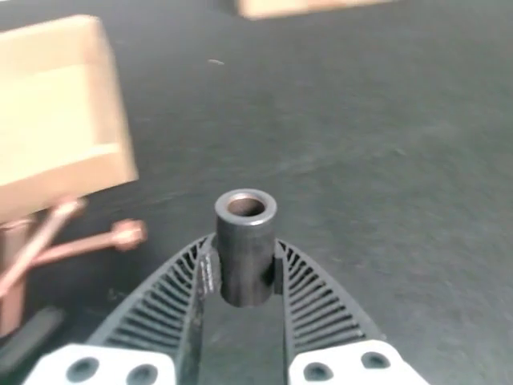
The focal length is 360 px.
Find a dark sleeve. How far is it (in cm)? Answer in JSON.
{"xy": [244, 228], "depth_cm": 11.4}
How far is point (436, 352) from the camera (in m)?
0.21
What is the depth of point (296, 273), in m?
0.11
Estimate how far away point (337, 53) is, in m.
0.36
